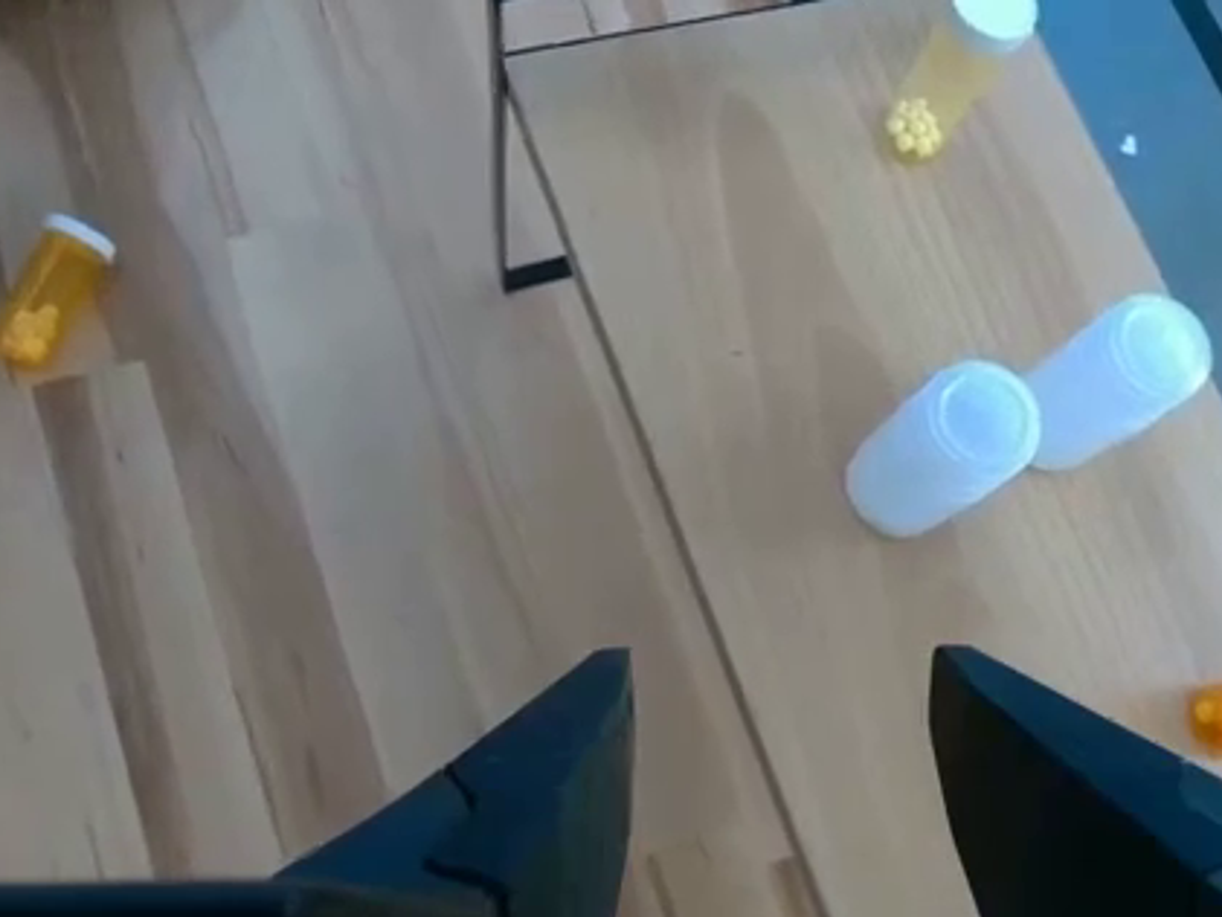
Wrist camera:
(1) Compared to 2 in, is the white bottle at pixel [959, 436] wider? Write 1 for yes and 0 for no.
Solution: 0
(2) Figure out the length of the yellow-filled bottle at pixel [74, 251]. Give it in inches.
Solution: 2.5 in
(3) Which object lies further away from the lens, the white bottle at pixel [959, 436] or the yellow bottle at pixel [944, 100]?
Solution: the yellow bottle
